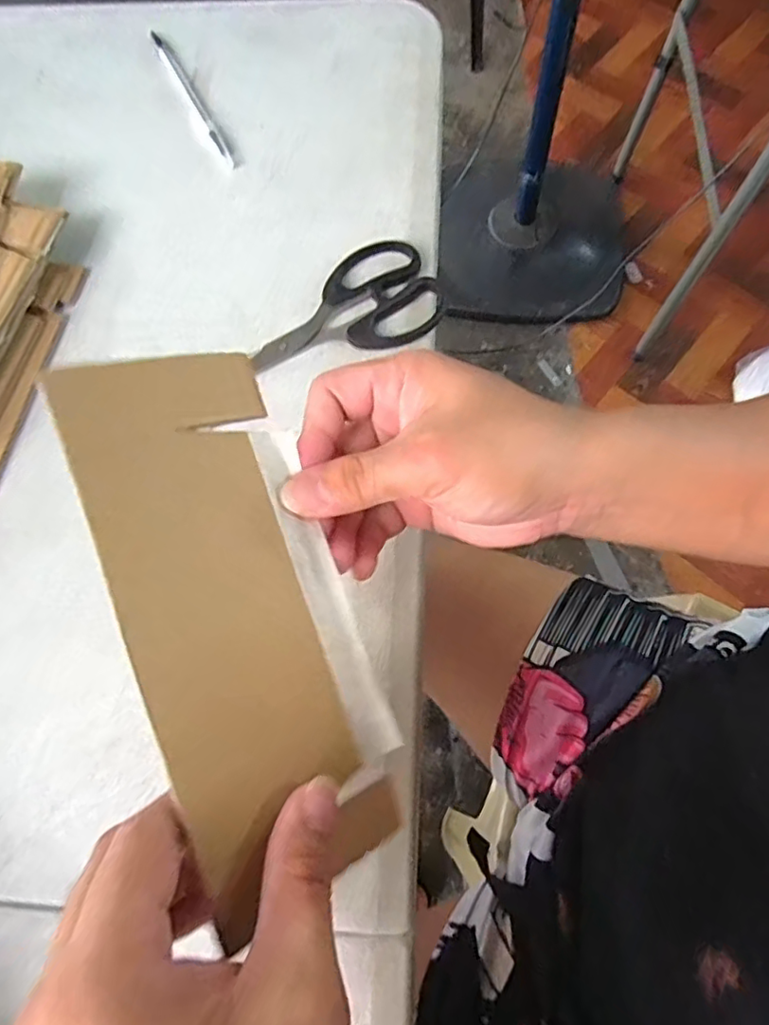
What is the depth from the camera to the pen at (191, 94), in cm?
41.3
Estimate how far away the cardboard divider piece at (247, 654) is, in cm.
20.0
